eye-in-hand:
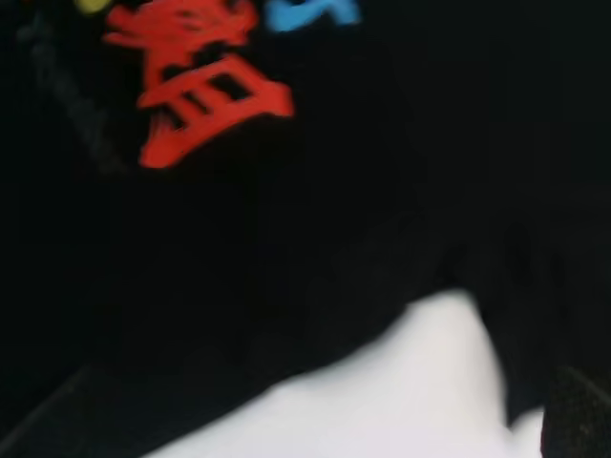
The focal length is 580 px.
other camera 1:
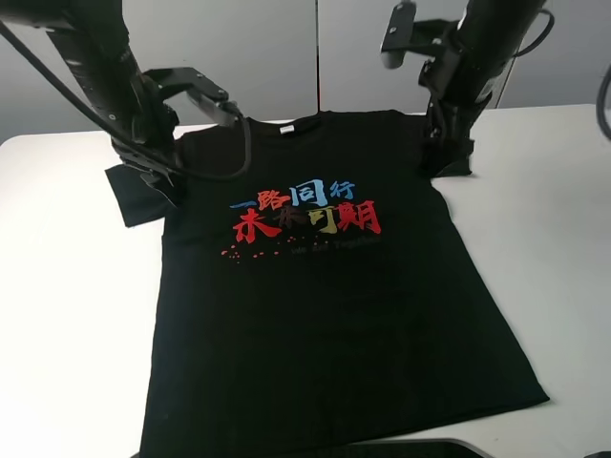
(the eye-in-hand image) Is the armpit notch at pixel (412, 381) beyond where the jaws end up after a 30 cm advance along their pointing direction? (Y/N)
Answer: N
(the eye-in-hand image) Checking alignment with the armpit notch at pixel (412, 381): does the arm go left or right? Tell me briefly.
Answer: Right, no doubt.
